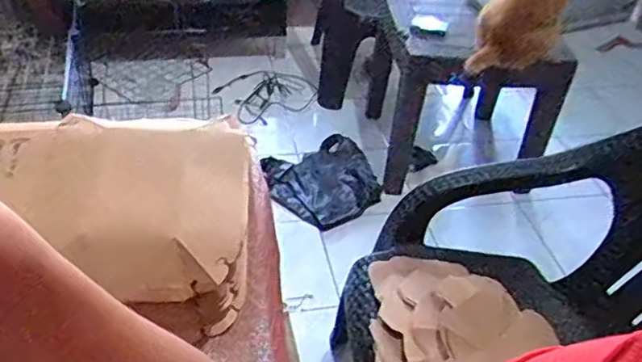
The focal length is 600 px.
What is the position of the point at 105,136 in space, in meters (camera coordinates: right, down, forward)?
(-0.189, -0.039, 0.530)

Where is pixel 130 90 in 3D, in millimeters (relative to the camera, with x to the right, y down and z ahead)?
(-665, -314, 2109)

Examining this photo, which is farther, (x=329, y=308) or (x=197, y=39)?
(x=197, y=39)

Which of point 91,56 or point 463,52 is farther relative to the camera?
point 91,56

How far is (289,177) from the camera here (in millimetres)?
1801

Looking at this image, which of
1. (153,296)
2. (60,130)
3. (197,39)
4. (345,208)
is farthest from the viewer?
(197,39)

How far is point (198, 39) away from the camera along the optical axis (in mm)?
2295

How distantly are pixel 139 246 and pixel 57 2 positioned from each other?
211.5 centimetres

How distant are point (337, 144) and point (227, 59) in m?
0.621

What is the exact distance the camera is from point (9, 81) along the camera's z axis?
2.222 m

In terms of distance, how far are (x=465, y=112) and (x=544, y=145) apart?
343 mm

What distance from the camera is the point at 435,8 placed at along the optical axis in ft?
5.599

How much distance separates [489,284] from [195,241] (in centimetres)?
77.1

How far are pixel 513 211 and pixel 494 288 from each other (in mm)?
758

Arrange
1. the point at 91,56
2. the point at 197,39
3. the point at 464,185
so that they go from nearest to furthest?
the point at 464,185 < the point at 91,56 < the point at 197,39

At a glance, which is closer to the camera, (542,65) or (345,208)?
(542,65)

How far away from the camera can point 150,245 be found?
0.457 meters

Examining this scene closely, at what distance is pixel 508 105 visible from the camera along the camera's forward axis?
6.076 feet

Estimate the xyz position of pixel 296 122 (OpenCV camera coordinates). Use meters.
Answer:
(-0.086, -0.205, 2.119)

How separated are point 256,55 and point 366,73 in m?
0.527

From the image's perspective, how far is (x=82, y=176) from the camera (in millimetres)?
496

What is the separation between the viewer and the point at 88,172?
49.8 cm

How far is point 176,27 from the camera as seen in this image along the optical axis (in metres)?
2.283
